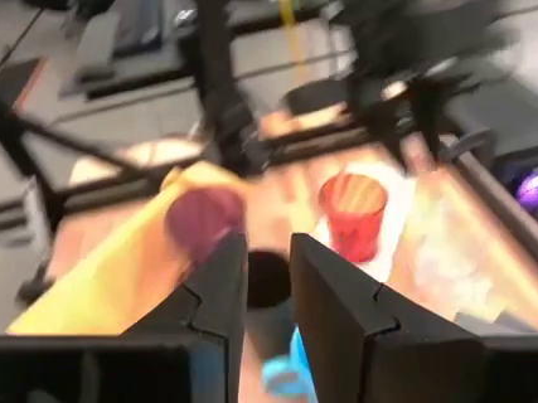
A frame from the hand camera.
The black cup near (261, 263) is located three hundred thirty-five millimetres from the end effector's fingertips.
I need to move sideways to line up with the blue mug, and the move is thirty-nine millimetres right.
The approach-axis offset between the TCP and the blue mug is two hundred five millimetres.
